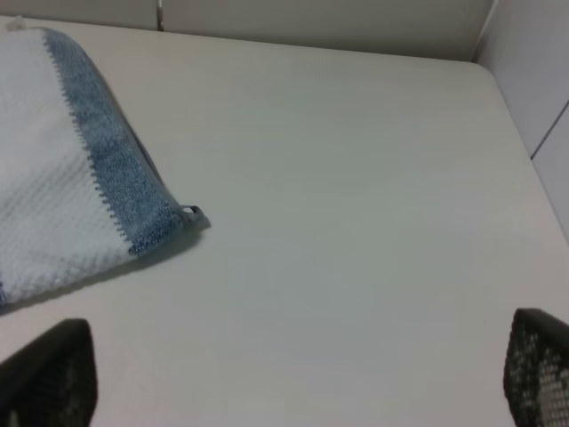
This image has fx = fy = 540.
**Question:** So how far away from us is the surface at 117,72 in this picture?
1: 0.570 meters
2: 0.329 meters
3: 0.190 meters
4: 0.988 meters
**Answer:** 1: 0.570 meters

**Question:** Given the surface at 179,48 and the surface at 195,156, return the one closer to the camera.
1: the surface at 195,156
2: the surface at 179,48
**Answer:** 1: the surface at 195,156

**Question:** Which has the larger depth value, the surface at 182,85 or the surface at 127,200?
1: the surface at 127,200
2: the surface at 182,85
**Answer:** 2: the surface at 182,85

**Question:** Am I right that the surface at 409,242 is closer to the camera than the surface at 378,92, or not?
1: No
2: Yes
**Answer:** 2: Yes

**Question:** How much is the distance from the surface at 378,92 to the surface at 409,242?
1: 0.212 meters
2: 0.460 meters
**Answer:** 1: 0.212 meters

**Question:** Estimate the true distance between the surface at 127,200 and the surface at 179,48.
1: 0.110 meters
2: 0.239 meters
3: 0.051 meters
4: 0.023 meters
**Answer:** 2: 0.239 meters

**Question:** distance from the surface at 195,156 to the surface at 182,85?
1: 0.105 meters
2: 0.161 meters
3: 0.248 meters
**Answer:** 1: 0.105 meters

